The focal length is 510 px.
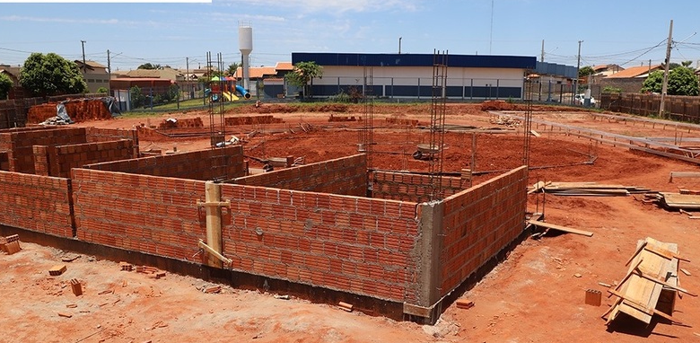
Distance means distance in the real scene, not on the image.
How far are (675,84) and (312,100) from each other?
33167 millimetres

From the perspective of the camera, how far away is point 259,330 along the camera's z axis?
21.5 feet

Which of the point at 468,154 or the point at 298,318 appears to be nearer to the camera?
the point at 298,318

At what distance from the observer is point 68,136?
1591 centimetres

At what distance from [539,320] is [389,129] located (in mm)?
24050

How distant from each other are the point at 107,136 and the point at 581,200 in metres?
14.9

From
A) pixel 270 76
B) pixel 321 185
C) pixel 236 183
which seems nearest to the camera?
pixel 236 183

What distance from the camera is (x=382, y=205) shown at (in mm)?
6647

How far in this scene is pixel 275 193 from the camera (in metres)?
7.30

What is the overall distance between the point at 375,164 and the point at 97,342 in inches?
561

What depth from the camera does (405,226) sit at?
659 centimetres

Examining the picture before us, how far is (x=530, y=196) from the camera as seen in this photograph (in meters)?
14.3

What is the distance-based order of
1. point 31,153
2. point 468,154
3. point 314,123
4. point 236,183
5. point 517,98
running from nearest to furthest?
point 236,183 < point 31,153 < point 468,154 < point 314,123 < point 517,98

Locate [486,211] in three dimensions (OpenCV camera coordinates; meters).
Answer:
(2.22, 0.65, 8.26)

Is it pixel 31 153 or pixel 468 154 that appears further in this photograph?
pixel 468 154

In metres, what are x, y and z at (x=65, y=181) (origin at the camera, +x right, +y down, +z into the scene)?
(-5.21, 0.19, 9.31)

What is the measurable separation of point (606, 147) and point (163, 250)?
2106cm

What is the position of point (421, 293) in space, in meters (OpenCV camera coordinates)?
(0.93, 1.58, 6.64)

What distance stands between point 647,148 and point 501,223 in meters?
16.2

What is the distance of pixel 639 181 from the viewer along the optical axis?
54.1 feet

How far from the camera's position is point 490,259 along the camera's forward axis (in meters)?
8.72

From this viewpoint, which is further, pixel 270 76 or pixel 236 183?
pixel 270 76

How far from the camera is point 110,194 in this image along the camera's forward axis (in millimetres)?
8802
